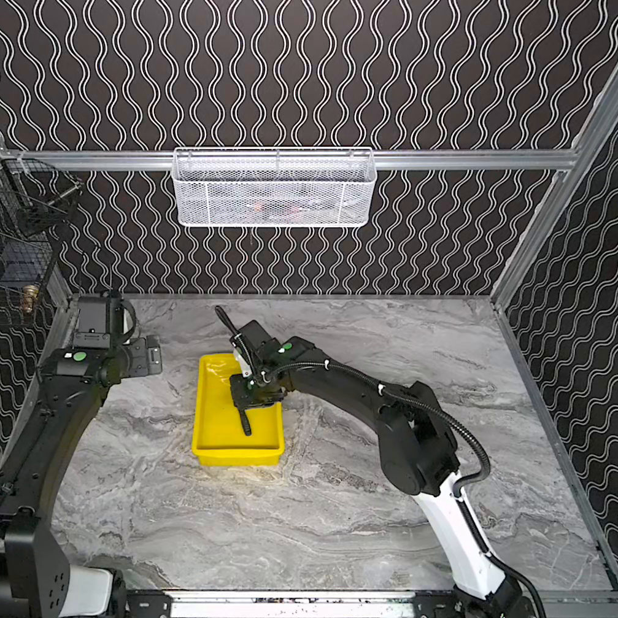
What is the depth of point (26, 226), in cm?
93.2
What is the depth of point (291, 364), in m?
0.698
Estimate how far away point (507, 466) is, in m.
0.932
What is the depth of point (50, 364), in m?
0.572
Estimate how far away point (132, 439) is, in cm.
97.4
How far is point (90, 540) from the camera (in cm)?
84.5
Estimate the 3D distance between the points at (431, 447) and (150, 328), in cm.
77.4
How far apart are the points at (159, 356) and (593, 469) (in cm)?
88.9
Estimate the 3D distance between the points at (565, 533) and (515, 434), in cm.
20.5
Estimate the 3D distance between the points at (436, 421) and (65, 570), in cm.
47.7
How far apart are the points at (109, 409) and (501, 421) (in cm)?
86.3
